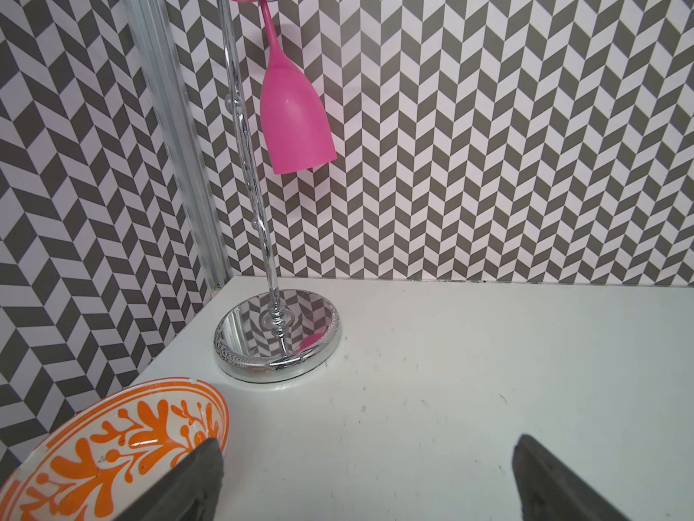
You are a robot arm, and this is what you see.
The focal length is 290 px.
[request] Compared with pixel [245, 232], is pixel [579, 87] closer to the camera? (yes/no)
[reply] Yes.
[request] Compared with pixel [538, 387], is pixel [260, 468] closer to the camera? (yes/no)
[reply] Yes.
[request] Compared with pixel [584, 381], is pixel [538, 214] closer to the camera? (yes/no)
[reply] No.
[request] Give me the direct distance from pixel [260, 468] to pixel [588, 437]. No need to be exact.
[reply] 11 inches.
[request] In this picture, how far from the camera is pixel [588, 437]? No need to be exact.
[reply] 9 inches.
